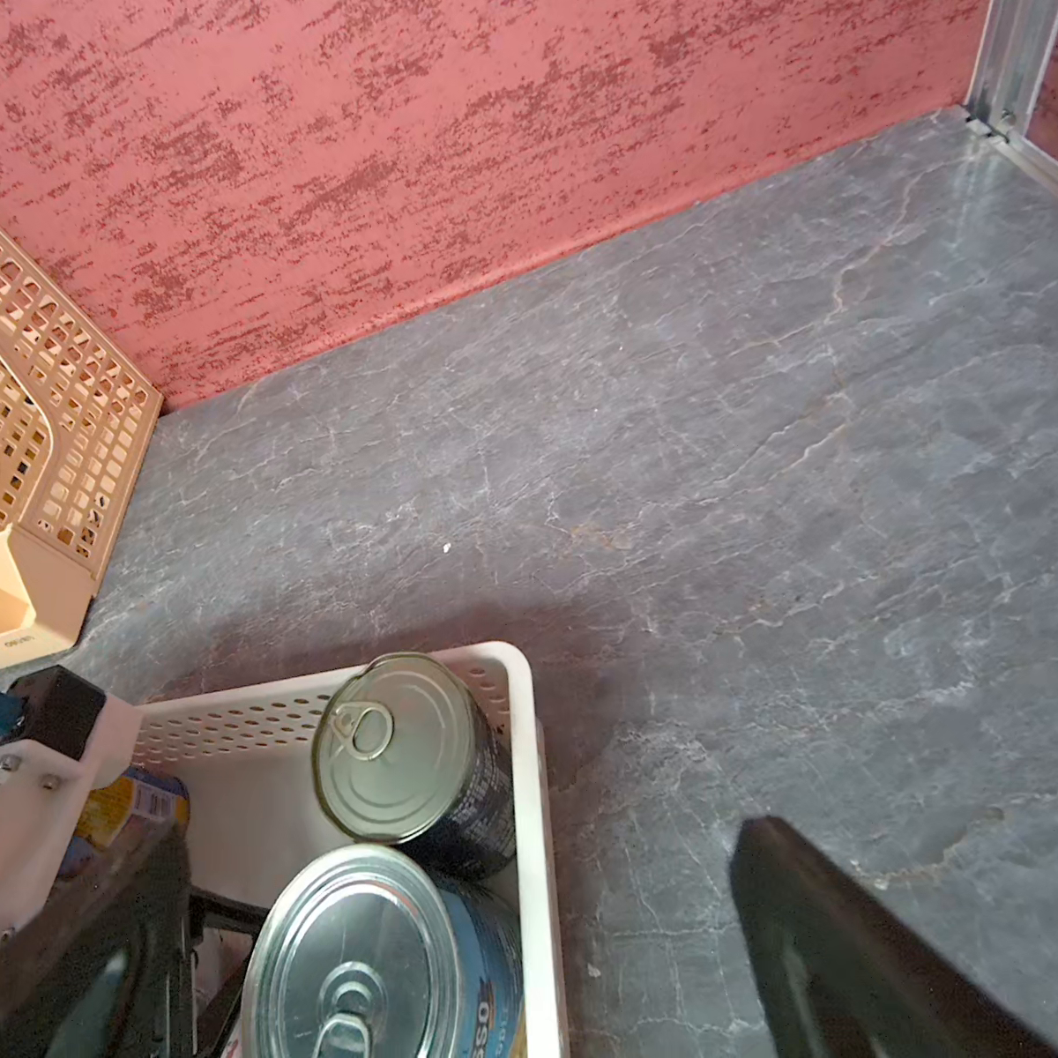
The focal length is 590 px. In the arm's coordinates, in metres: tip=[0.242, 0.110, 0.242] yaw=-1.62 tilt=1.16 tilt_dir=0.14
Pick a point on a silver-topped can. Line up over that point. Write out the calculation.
Silver-topped can: at (410, 758)
Going straight down, the gripper lands at: (656, 962)
Gap right in the picture ≈ -0.072 m
Gap up in the picture ≈ 0.060 m
Picture right, in the arm's axes = (cos(yaw), sin(yaw)) = (cos(-1.62), sin(-1.62)) = (-0.049, -0.999)
Picture up, in the arm's axes = (-sin(yaw), cos(yaw)) = (0.999, -0.049)
Move = gap right × picture right + gap up × picture up = -0.072 × (-0.049, -0.999) + 0.060 × (0.999, -0.049) = (0.063, 0.069) m
Goal = tip + move = (0.242, 0.110) + (0.063, 0.069) = (0.305, 0.179) m
Distance to move = √(0.063² + 0.069²) = 0.093 m
Lined up before moving (within 0.02 m)? 0.093 ≥ 0.02, so no
